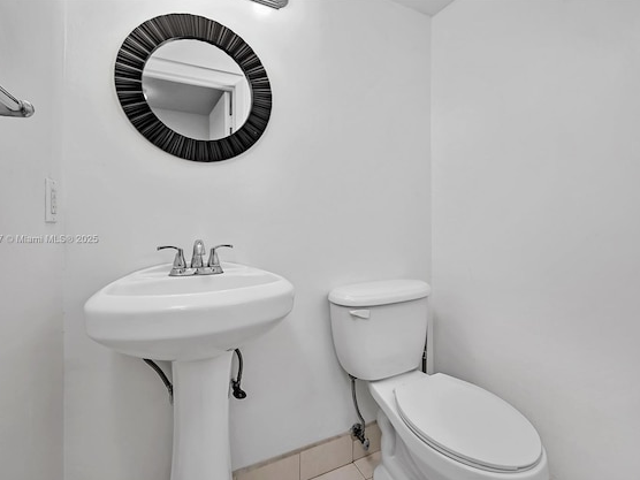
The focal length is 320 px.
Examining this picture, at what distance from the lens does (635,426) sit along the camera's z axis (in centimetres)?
97

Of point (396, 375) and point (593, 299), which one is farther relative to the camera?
point (396, 375)

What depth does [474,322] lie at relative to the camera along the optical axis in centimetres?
142

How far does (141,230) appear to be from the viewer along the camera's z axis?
1.05 meters

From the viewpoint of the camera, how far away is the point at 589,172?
106cm

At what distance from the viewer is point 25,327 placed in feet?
2.45

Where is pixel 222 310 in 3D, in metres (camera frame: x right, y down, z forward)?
(-0.20, 0.14, 0.65)

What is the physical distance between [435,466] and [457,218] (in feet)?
3.25

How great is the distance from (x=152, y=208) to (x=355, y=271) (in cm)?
81

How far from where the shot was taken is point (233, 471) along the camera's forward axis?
1.19 metres

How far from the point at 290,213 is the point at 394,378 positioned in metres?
0.77

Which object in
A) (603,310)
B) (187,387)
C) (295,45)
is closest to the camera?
(187,387)

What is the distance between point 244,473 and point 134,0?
5.44 feet

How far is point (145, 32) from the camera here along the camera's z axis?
103cm

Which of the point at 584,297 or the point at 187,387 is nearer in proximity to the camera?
the point at 187,387

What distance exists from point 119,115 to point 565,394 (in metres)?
1.75

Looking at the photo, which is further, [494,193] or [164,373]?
[494,193]

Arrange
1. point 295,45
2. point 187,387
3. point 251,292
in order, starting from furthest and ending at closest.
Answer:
point 295,45, point 187,387, point 251,292

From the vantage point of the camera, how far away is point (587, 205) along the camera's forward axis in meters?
1.06

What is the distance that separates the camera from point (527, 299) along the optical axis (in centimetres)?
123

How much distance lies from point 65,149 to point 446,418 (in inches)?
55.5

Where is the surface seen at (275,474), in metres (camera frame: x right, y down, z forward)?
(-0.17, 0.90, 1.23)

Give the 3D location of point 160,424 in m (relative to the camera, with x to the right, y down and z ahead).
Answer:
(-0.53, 0.62, 1.08)
